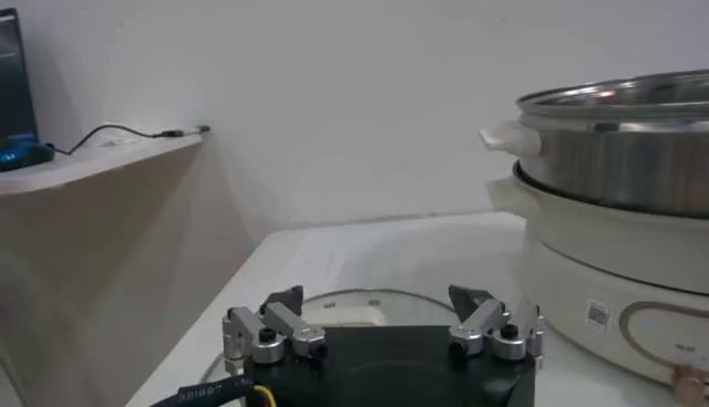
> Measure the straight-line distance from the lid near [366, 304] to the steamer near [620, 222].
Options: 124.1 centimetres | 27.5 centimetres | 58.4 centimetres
27.5 centimetres
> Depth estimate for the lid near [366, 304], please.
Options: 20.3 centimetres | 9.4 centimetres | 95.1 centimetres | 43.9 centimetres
43.9 centimetres
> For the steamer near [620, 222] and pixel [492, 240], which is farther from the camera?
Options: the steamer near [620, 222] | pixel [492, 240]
pixel [492, 240]
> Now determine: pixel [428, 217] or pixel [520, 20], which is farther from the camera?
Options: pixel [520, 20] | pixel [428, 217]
pixel [428, 217]
